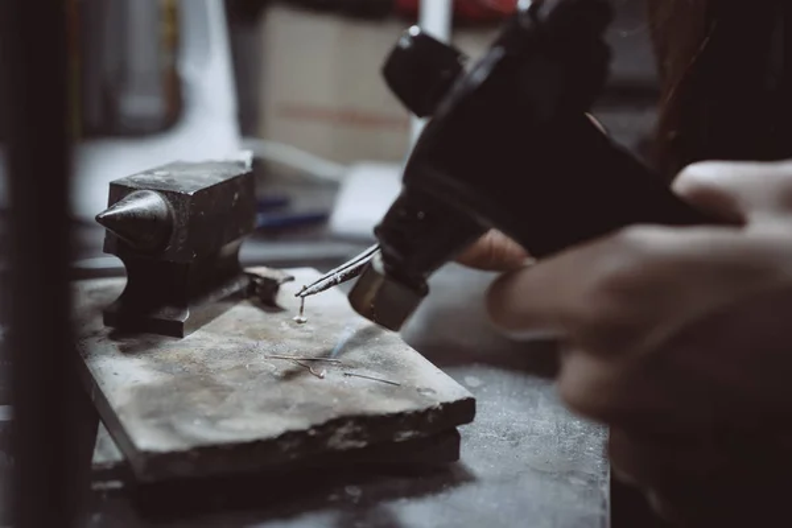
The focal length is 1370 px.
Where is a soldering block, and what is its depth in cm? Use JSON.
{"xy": [256, 387], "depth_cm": 50.4}
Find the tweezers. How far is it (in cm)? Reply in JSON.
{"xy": [339, 273], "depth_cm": 56.1}
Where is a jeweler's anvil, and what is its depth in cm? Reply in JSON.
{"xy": [178, 243], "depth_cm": 54.3}
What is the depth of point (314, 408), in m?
0.489
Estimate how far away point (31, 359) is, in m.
0.390
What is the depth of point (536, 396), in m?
0.575
